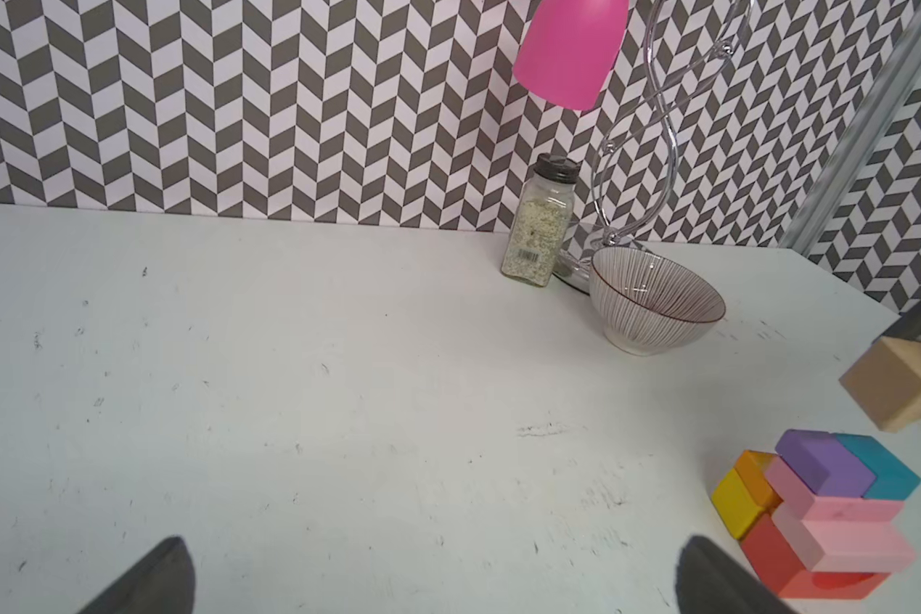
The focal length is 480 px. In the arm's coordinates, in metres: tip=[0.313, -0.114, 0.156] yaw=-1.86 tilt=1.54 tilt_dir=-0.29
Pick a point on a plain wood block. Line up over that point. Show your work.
Plain wood block: pixel (900, 385)
Where the gripper would land: below the image
Offset right in the image ≈ 0.225 m
Offset up in the image ≈ 0.116 m
Image right, in the arm's axes = (cos(yaw), sin(yaw)) = (cos(-1.86), sin(-1.86)) = (-0.285, -0.958)
Image up, in the arm's axes = (-sin(yaw), cos(yaw)) = (0.958, -0.285)
Move = offset right · image right + offset up · image up = 0.225 · (-0.285, -0.958) + 0.116 · (0.958, -0.285) = (0.047, -0.249) m
New position = tip + move = (0.313, -0.114) + (0.047, -0.249) = (0.360, -0.363) m
Distance to move = √(0.047² + (-0.249)²) = 0.253 m
Lined up already (within 0.02 m)? 0.253 ≥ 0.02, so no
